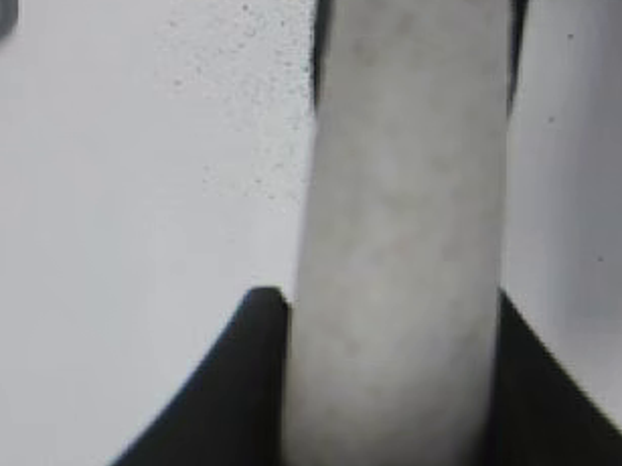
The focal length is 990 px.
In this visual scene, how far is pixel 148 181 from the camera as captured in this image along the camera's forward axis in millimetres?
239

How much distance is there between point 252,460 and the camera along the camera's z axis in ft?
0.288

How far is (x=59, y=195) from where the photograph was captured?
0.245 meters

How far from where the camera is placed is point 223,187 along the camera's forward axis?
0.775ft

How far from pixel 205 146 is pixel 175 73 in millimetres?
18

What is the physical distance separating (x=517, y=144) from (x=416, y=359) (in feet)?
0.445

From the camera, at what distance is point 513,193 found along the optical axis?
22.4 centimetres

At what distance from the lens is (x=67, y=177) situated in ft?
0.794

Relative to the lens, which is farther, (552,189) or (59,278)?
(59,278)

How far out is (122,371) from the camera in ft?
0.871

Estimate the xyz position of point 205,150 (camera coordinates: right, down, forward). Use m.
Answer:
(-0.024, -0.019, 0.233)

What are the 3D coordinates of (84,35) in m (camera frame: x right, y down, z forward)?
(-0.051, -0.044, 0.225)

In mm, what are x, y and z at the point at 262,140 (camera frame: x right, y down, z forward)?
(-11, -21, 229)

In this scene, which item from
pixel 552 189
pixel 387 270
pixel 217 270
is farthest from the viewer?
pixel 217 270

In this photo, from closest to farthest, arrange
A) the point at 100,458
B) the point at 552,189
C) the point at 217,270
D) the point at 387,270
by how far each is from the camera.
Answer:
the point at 387,270 → the point at 552,189 → the point at 217,270 → the point at 100,458

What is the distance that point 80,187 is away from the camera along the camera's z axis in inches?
9.56

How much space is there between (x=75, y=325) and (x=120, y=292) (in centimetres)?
1.6

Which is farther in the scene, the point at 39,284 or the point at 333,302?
the point at 39,284

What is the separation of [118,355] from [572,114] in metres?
0.131

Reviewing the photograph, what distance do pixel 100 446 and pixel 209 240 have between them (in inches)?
2.85

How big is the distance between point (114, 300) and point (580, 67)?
0.420ft

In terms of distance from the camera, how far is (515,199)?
0.225m

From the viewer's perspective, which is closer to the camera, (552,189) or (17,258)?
(552,189)
